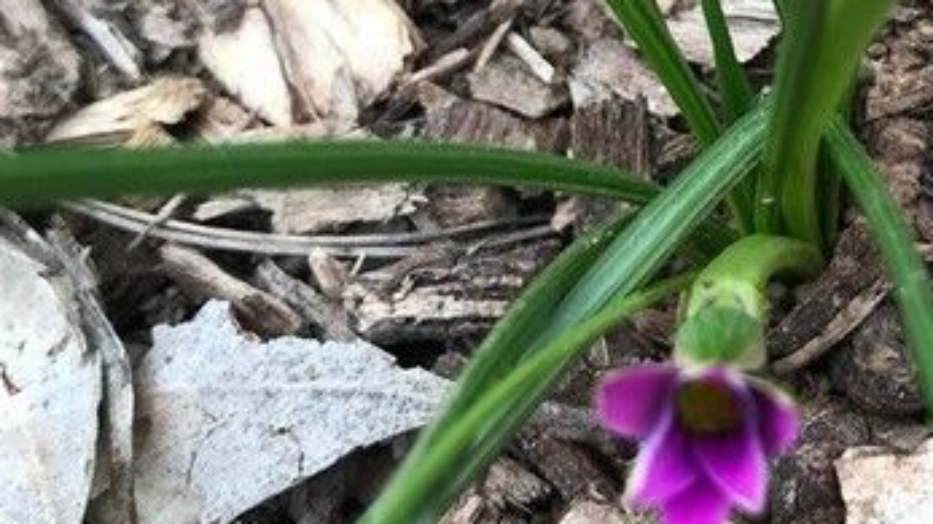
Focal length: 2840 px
What's the depth of the dry leaf fragment seen at [256, 417] in this frame? Use m. Number only. 0.266
The surface at [646, 106] is less than 0.2m from camera, true? Return a boolean. False
What distance separates the surface at [52, 119] from the camera? Use m. Number only. 0.287
Say how far the dry leaf fragment seen at [256, 417] is from the surface at [643, 149]. Use m. Number only. 0.045
Next, the distance between the surface at [65, 71] and the surface at [646, 106]. Use m. Number only. 0.059
Say the depth of the surface at [643, 149]. Use m. Number only. 0.278
How far away does the surface at [65, 71] sit from the point where this was shot? Use m. Number only. 0.288
